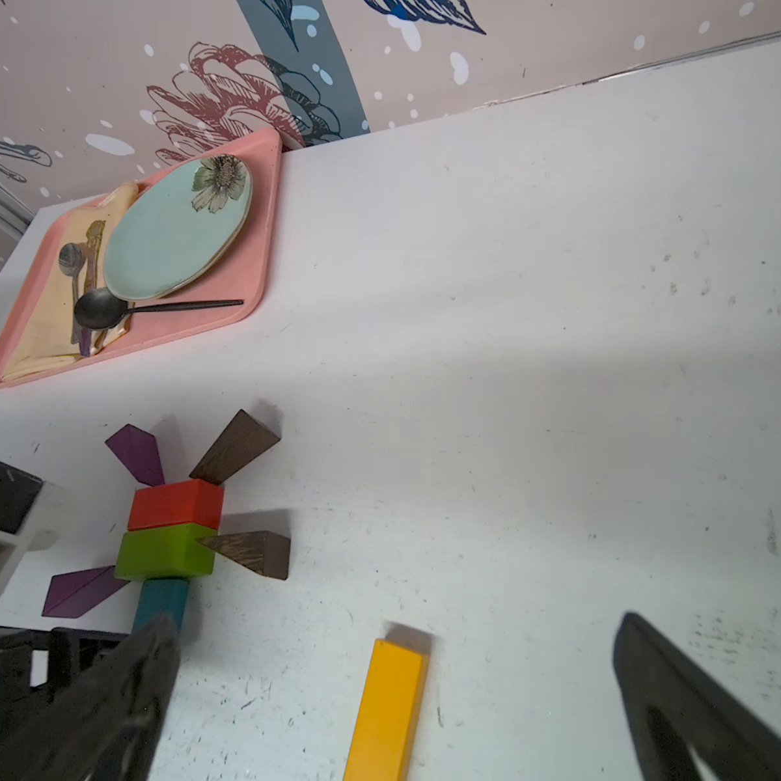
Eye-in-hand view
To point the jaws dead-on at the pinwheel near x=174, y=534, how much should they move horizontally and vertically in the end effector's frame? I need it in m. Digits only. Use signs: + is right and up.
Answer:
(-0.157, -0.135)
